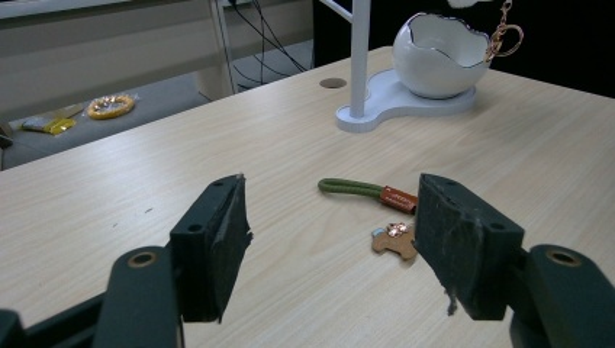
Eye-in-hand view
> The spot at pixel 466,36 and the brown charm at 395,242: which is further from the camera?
the spot at pixel 466,36
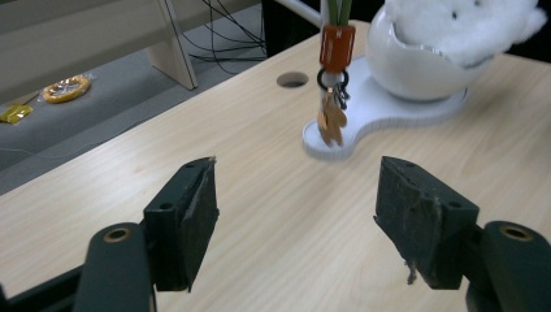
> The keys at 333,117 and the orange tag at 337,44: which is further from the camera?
the keys
